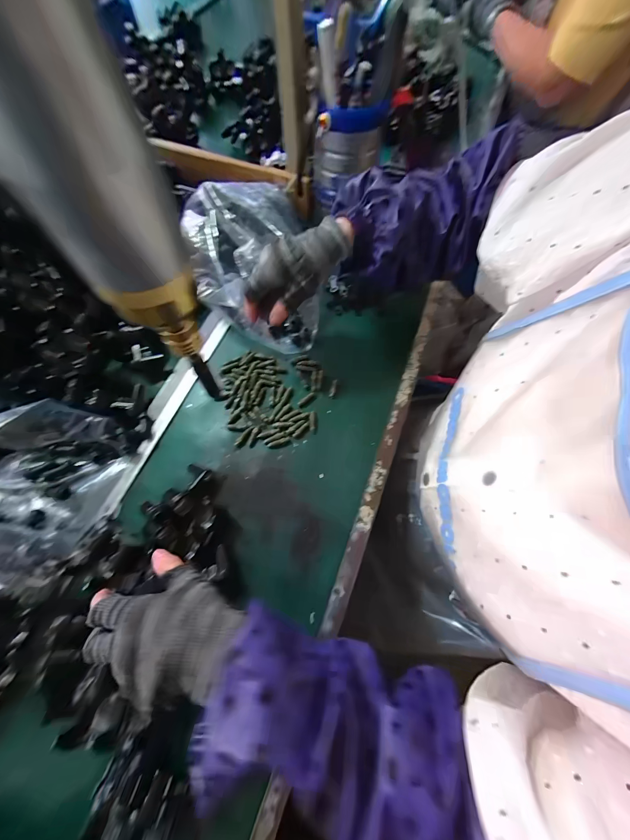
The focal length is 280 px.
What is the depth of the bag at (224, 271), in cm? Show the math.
Opposite edges: (241, 182), (282, 355)
Real size ≈ 26.4 cm
Size in the image = √((282 − 241)² + (355 − 182)²) = 178 px
Depth = focal length × real size / size in the image = 280 × 26.4 / 178 = 41.5 cm
